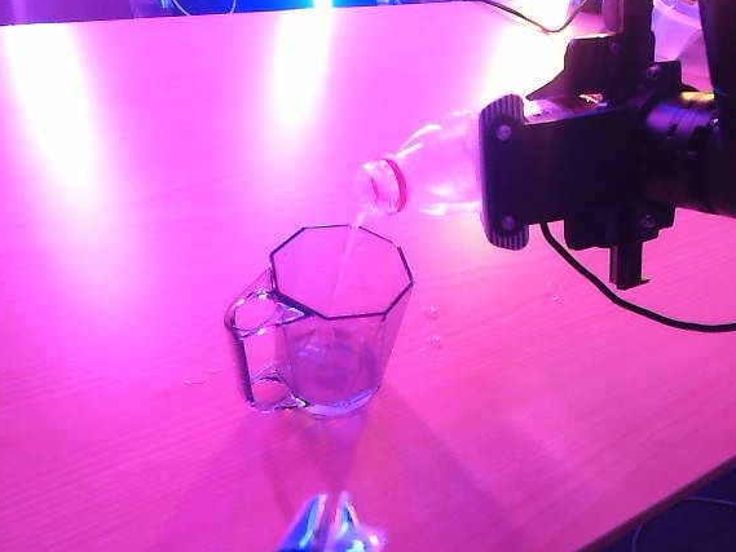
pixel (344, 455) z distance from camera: 14 in
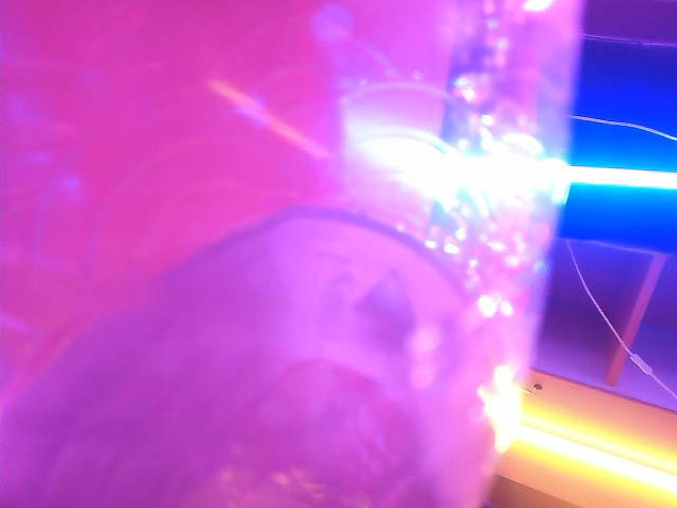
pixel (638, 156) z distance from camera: 37 in
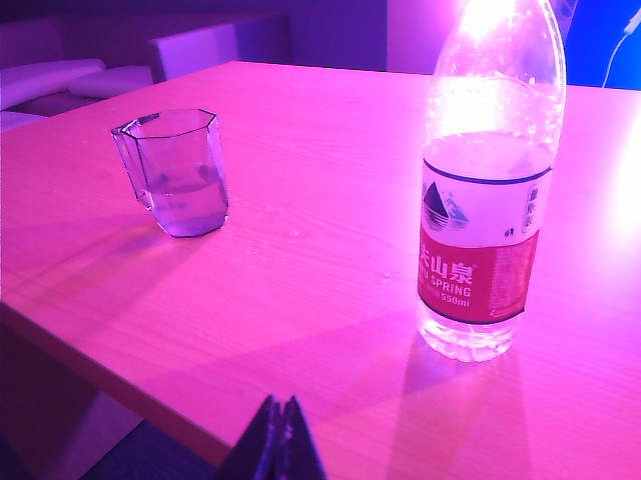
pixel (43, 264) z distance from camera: 16 in
